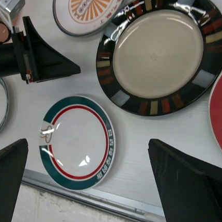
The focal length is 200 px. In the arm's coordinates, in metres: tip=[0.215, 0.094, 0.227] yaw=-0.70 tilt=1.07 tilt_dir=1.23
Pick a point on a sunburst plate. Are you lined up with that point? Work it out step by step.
Sunburst plate: at (89, 5)
Spot straight below the gripper: (163, 139)
Gap right in the image ≈ -0.139 m
Gap up in the image ≈ 0.296 m
Image right, in the arm's axes = (cos(yaw), sin(yaw)) = (cos(-0.70), sin(-0.70)) = (0.765, -0.644)
Image up, in the arm's axes = (-sin(yaw), cos(yaw)) = (0.644, 0.765)
Move = gap right × image right + gap up × image up = -0.139 × (0.765, -0.644) + 0.296 × (0.644, 0.765) = (0.084, 0.316) m
New position = tip + move = (0.215, 0.094) + (0.084, 0.316) = (0.299, 0.410) m
Length of the move = √(0.084² + 0.316²) = 0.327 m
Lined up (within 0.02 m)? 0.327 ≥ 0.02, so no
